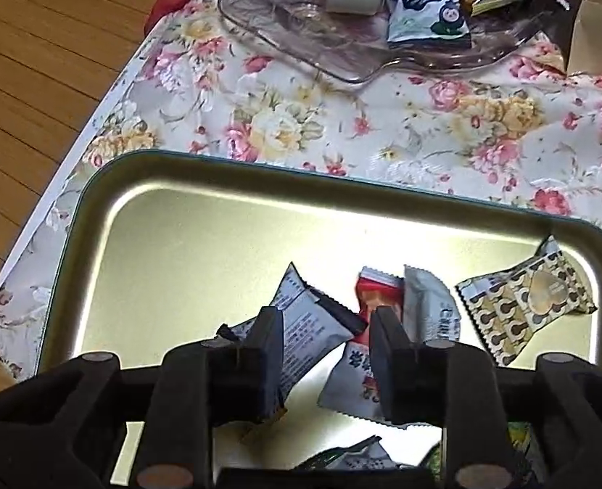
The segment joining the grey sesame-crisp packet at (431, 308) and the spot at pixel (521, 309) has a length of 5.3 centimeters.
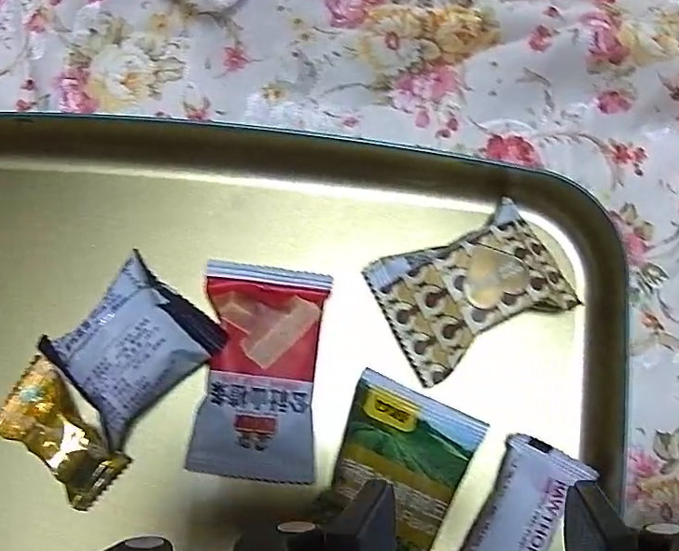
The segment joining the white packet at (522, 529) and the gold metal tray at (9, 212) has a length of 23.8 centimeters.
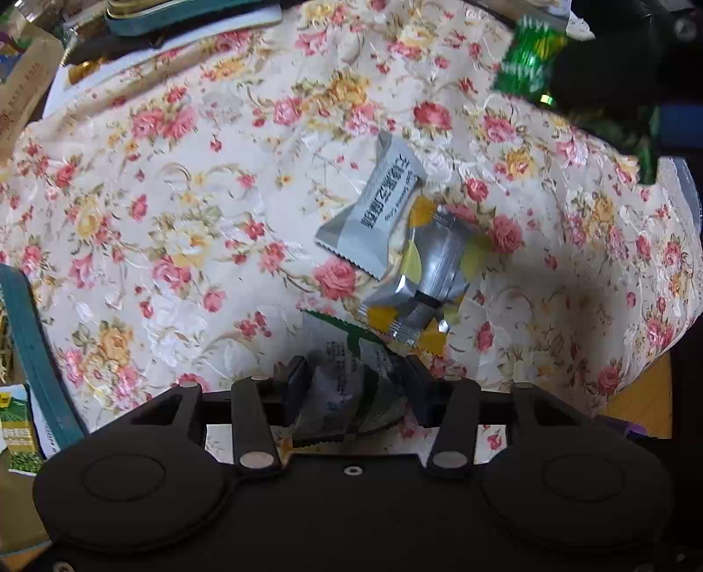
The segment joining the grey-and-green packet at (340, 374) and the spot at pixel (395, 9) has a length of 26.2 centimeters.
